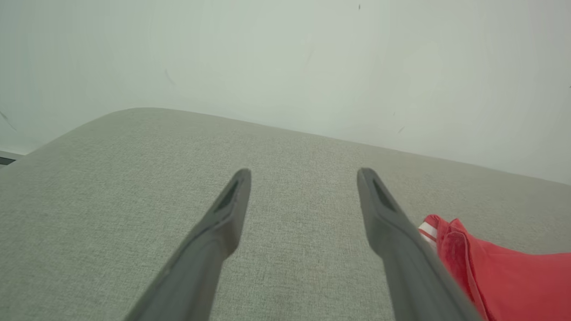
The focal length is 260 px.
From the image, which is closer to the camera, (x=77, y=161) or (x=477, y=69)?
(x=77, y=161)

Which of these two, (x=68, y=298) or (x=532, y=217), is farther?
(x=532, y=217)

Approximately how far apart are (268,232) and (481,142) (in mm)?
696

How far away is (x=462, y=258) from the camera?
0.224 metres

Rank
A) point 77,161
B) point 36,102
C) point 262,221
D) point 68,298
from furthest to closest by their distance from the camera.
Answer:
point 36,102 > point 77,161 > point 262,221 > point 68,298

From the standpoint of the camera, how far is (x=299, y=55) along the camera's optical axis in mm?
608

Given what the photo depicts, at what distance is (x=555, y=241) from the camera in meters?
0.306

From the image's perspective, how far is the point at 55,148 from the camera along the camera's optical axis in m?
0.353

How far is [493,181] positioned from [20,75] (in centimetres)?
108.1

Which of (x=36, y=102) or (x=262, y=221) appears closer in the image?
(x=262, y=221)

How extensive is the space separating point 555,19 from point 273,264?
0.797 meters

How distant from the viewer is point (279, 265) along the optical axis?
0.753 ft

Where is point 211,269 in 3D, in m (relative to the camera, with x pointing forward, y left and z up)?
(0.074, 0.021, -0.031)

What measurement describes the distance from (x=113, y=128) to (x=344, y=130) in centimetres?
49.8

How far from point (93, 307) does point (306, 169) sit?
26.3cm

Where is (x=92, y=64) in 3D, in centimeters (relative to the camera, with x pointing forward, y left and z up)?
(63.9, 45.7, 22.8)

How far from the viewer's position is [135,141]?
383mm

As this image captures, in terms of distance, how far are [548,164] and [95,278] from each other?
1028 millimetres

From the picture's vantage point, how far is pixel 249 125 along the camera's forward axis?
0.494m

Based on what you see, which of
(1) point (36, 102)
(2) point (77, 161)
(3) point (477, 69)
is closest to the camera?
(2) point (77, 161)

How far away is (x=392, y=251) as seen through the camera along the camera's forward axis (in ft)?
0.243

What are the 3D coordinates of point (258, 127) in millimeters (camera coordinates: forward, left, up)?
(491, 47, 60)

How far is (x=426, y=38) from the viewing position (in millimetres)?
571
